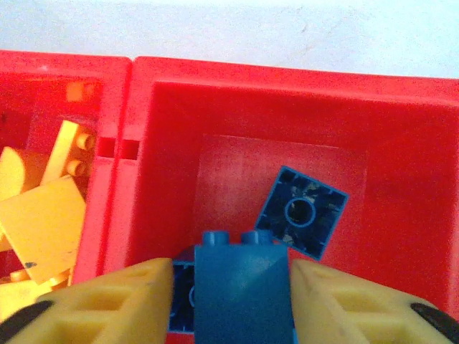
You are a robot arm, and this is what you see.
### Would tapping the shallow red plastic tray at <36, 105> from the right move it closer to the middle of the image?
no

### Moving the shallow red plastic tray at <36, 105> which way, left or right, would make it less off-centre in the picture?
right

